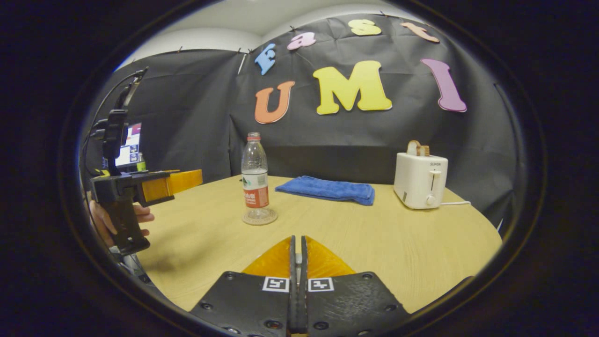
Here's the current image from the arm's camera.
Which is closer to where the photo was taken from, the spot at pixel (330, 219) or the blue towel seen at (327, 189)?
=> spot at pixel (330, 219)
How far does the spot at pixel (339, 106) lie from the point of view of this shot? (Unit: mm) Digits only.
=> 620
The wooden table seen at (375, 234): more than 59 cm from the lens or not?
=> no
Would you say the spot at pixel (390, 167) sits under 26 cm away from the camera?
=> no
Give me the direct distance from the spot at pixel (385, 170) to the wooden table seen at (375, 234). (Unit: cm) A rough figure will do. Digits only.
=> 40
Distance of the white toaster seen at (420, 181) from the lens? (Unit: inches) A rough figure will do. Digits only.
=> 12
